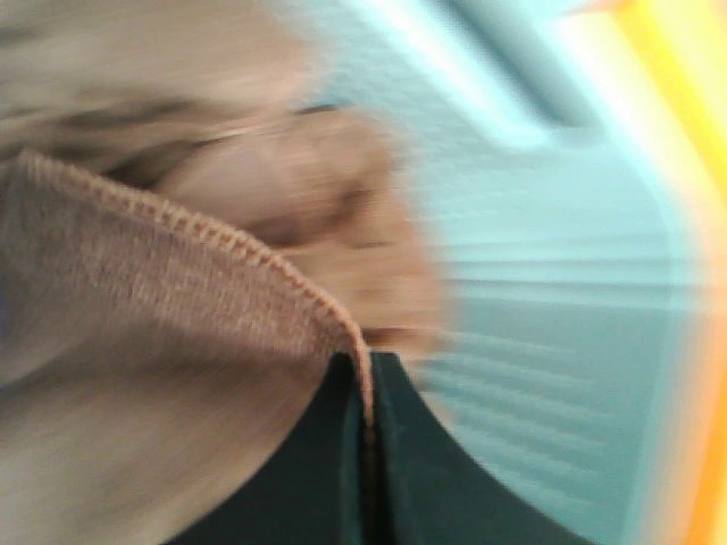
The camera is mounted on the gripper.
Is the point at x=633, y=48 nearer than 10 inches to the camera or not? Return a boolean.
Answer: true
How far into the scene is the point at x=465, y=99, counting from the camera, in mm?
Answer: 183 millimetres
